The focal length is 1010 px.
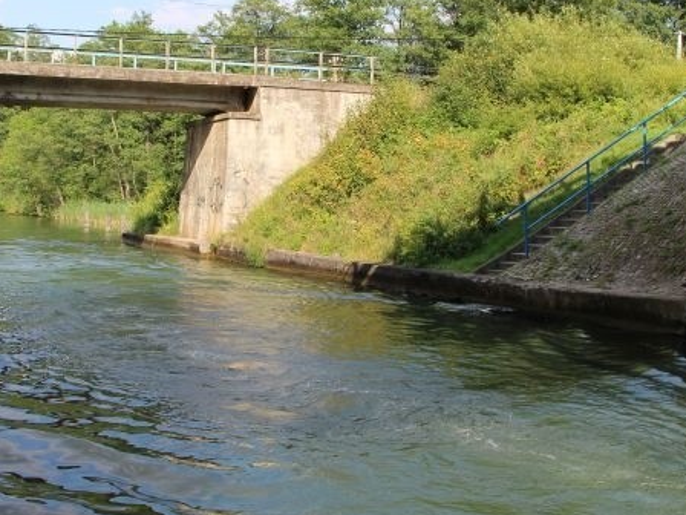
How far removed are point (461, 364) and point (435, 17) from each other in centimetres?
5716

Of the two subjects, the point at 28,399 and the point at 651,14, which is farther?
the point at 651,14

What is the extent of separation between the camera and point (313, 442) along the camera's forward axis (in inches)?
363

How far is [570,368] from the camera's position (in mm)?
13204

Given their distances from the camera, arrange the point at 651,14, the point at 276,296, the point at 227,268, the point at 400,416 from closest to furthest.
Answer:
the point at 400,416 → the point at 276,296 → the point at 227,268 → the point at 651,14

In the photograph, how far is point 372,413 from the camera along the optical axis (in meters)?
10.4

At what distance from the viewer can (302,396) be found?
11199 mm

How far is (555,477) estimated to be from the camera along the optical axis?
26.9ft

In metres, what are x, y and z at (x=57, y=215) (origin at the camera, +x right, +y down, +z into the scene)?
(-18.08, -2.66, 63.12)

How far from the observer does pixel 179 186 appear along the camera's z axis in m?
43.2

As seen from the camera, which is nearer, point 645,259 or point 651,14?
point 645,259

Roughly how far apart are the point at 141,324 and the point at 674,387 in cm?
836

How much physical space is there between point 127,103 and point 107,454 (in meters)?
28.1

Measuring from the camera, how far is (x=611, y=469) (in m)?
8.51

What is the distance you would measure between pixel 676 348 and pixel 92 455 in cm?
939

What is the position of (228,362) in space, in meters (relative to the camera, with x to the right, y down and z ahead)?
(-1.49, 1.37, 13.17)

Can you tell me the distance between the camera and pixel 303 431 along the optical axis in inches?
378

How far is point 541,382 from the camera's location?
39.9 feet

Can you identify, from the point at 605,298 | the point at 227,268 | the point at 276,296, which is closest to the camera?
the point at 605,298

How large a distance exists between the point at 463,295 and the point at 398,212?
671 cm

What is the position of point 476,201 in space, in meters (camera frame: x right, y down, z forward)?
(3.25, -1.36, 24.74)

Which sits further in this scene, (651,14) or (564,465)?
(651,14)

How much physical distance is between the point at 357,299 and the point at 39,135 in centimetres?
5442
